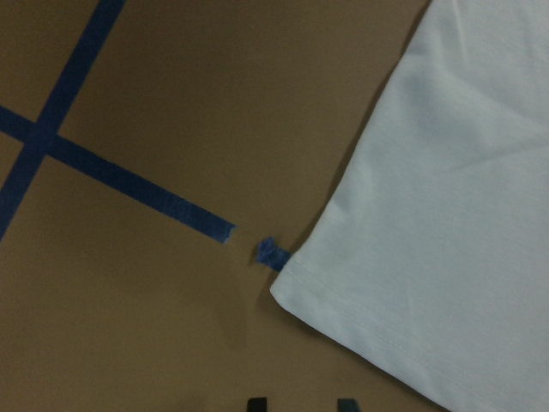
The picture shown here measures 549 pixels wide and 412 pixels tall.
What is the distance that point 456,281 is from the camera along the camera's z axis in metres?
0.190

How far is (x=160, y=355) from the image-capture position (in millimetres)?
182

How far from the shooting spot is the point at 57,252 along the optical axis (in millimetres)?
178

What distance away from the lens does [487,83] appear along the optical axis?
0.622 ft

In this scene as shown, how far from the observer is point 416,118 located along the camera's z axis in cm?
18.7

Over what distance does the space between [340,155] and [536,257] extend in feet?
0.354

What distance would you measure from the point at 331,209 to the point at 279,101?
55 millimetres

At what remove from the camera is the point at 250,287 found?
18.4 cm

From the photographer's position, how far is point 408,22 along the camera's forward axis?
0.188 meters

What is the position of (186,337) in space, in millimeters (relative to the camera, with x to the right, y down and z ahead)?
(-40, 59, 182)

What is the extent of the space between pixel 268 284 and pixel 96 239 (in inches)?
3.15

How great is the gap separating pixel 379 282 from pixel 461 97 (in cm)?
9.6

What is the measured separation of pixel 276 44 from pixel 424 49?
0.069 meters

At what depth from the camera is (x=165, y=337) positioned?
182mm

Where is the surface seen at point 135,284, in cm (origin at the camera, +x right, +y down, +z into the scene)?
(-6.3, 3.4, 18.0)

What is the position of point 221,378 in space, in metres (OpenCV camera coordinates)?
(-0.025, 0.079, 0.184)

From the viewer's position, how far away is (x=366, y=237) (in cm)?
18.6

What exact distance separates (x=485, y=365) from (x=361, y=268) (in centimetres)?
7.8
